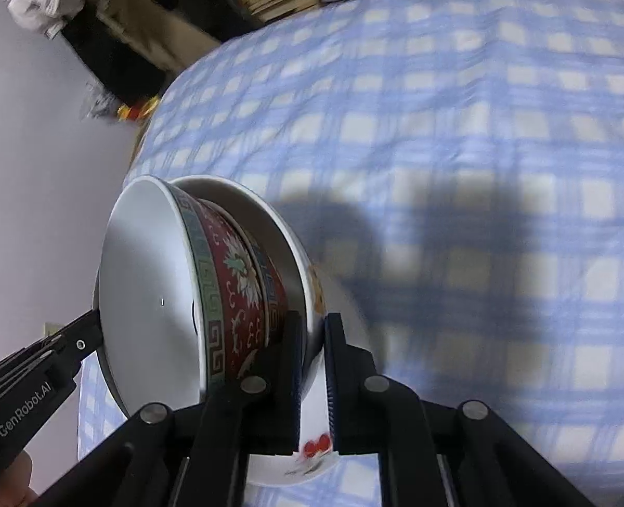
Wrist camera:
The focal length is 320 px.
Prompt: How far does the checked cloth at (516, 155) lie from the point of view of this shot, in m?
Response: 0.190 m

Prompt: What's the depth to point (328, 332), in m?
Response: 0.111 m

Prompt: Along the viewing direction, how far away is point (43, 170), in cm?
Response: 83.1 cm

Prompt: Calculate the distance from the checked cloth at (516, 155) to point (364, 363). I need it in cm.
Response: 19.4 cm

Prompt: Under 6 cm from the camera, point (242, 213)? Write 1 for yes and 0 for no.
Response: 0

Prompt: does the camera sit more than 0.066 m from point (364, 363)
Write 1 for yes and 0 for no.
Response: 1

